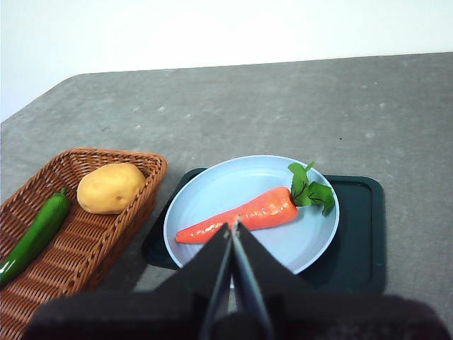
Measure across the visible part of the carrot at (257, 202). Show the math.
Real size ~ 14.5 cm
Opposite edges: (193, 224), (318, 183)
Size in pixels = sqrt((318 - 193)**2 + (224 - 183)**2) = 132 px
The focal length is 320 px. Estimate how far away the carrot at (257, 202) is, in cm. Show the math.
Distance from the camera = focal length * real size / size in pixels = 320 * 14.5 / 132 = 35.2 cm
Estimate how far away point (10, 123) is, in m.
0.769
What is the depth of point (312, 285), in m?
0.305
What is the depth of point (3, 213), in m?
0.401
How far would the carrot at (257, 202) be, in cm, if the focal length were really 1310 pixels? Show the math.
Distance from the camera = focal length * real size / size in pixels = 1310 * 14.5 / 132 = 143.9 cm
